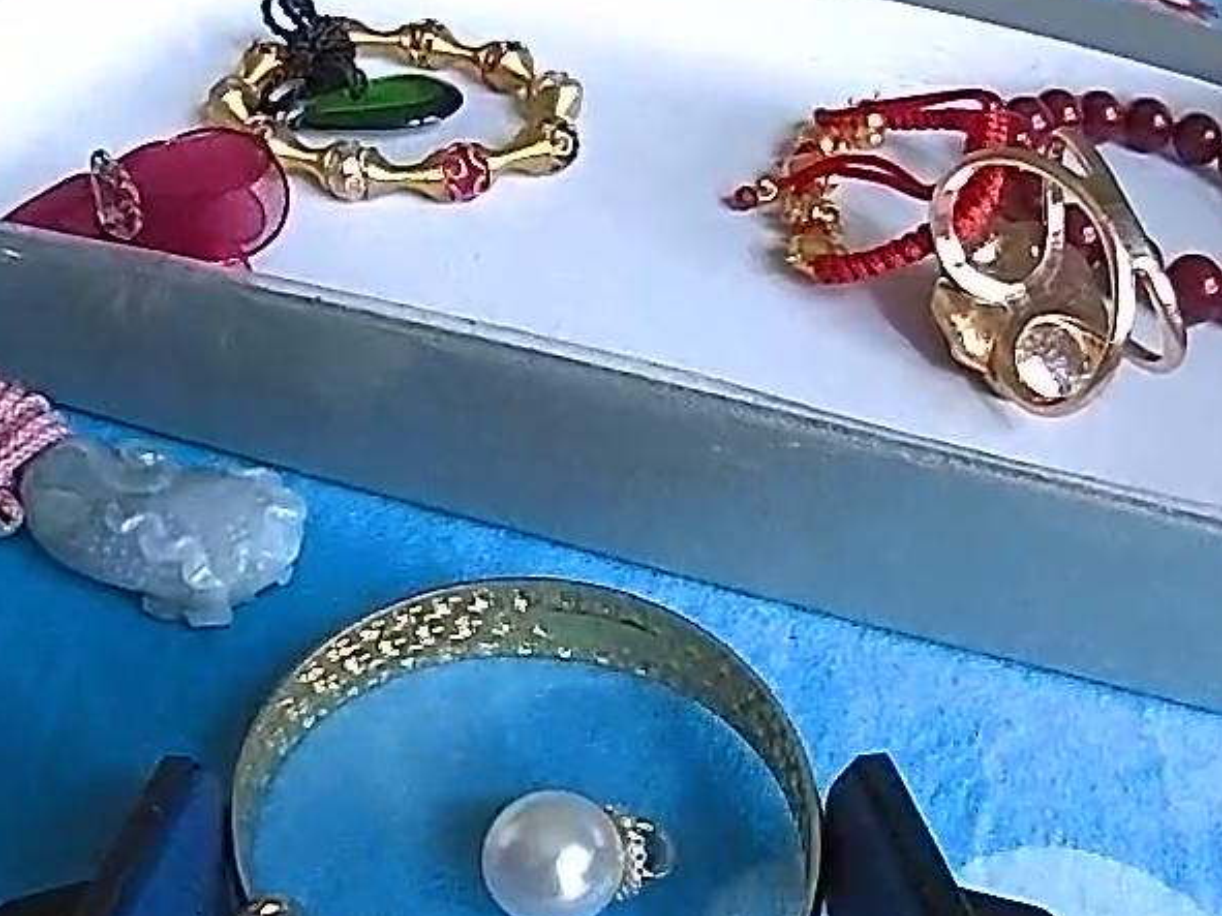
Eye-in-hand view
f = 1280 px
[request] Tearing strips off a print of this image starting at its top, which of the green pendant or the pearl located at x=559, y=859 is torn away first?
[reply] the green pendant
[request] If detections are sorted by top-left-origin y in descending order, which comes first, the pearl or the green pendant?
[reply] the pearl
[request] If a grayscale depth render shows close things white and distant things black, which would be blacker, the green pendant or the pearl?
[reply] the green pendant
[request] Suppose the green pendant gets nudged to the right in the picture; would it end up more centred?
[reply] yes
